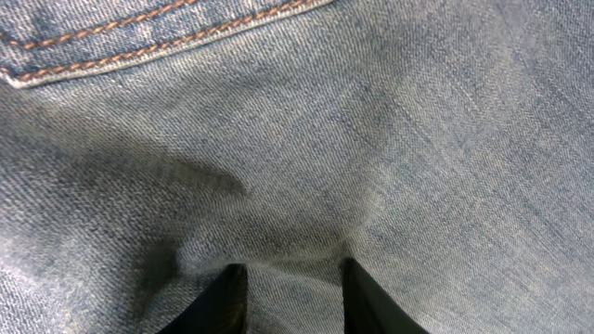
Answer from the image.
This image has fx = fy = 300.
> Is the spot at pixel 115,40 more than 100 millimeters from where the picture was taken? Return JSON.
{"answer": false}
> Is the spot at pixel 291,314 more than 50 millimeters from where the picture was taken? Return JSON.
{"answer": true}
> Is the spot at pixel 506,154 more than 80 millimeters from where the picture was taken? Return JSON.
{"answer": true}
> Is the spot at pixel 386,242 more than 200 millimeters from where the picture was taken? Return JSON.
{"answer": false}
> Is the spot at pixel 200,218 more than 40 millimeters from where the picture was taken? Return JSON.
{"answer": true}
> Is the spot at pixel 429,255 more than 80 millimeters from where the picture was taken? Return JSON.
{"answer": true}
